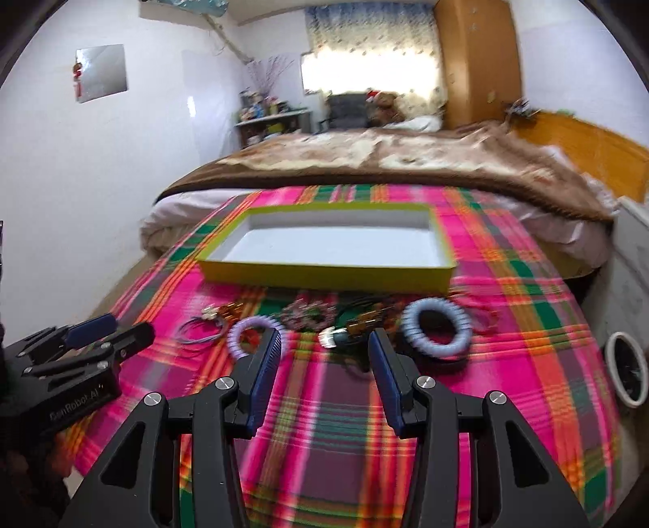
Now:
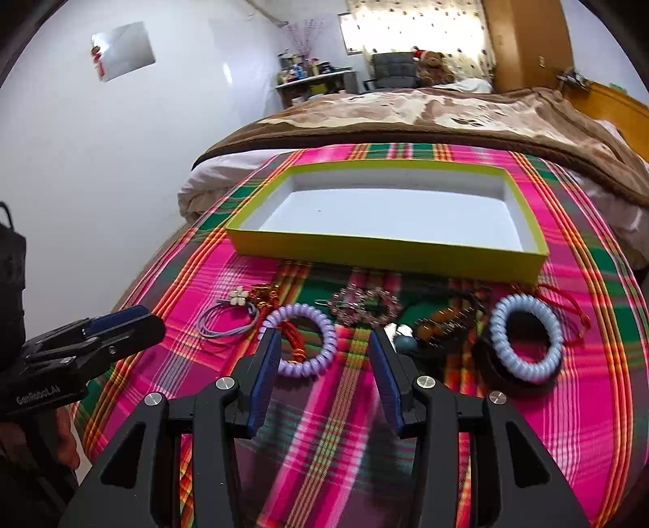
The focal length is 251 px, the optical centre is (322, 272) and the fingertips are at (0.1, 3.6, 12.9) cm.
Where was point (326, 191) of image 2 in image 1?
[278, 229]
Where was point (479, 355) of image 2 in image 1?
[397, 342]
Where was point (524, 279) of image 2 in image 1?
[437, 287]
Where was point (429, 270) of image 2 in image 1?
[358, 286]
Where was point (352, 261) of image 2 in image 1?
[300, 284]
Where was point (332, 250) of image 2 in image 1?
[283, 275]
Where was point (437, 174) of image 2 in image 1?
[373, 213]
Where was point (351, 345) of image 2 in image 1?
[298, 344]
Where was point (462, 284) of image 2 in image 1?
[385, 295]
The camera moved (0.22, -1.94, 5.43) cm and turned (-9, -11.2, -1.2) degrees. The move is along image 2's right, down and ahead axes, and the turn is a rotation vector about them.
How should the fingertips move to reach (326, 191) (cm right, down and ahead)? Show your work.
Same point in image 1: (278, 229)
Lens distortion: small
Without the rotation = (278, 229) rotated by (9, 11.2, 1.2) degrees = (328, 187)
Parallax in y = 187 − 191 = -4 px, too small to triangulate
Depth ≈ 30.4 cm
Right of the camera ≈ 0.5 cm
Down from the camera ≈ -10.2 cm
Offset = (right, down, depth) − fingertips = (0.5, -10.2, 30.4) − (0.1, 3.6, 12.9) = (0.4, -13.8, 17.5) cm
Between the fingers? no
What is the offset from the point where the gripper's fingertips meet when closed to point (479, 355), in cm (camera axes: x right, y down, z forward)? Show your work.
Same point in image 1: (397, 342)
Lens distortion: too large to triangulate
Depth ≈ 11.6 cm
Right of the camera ≈ 8.9 cm
Down from the camera ≈ 4.7 cm
Offset = (right, down, depth) − fingertips = (8.9, 4.7, 11.6) − (0.1, 3.6, 12.9) = (8.8, 1.1, -1.3) cm
Between the fingers? no
